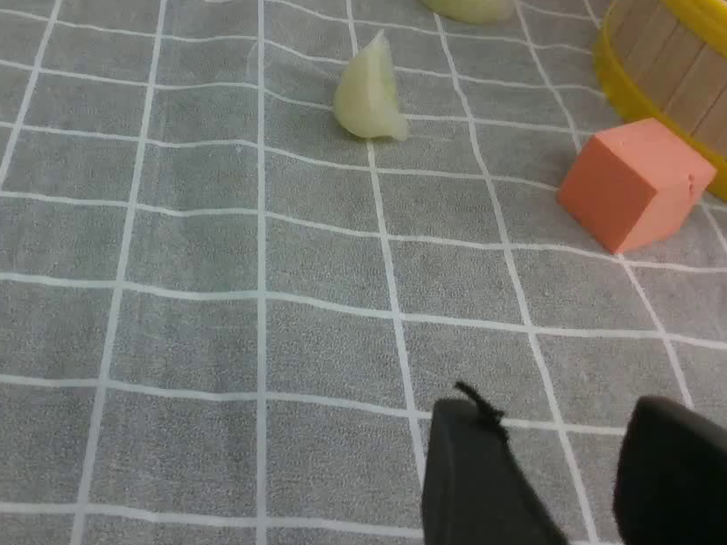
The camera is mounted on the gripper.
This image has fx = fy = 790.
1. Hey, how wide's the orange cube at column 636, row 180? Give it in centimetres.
5.1 cm
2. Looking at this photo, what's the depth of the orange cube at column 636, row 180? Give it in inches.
11.8 in
